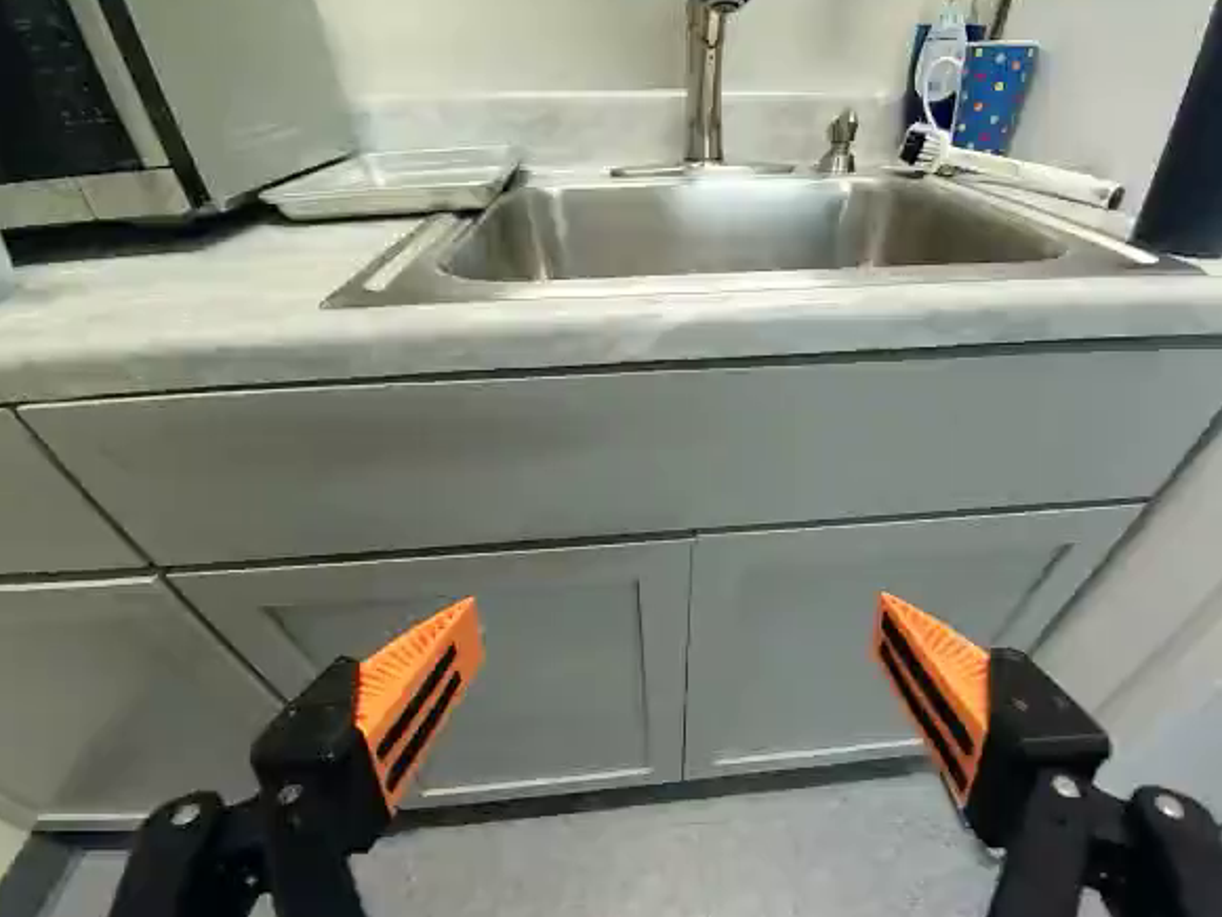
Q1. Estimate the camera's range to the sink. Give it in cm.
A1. 70.8 cm

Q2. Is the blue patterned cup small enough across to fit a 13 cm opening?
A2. yep

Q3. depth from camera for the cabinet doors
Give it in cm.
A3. 58.5 cm

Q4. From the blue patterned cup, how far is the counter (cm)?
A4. 86.9 cm

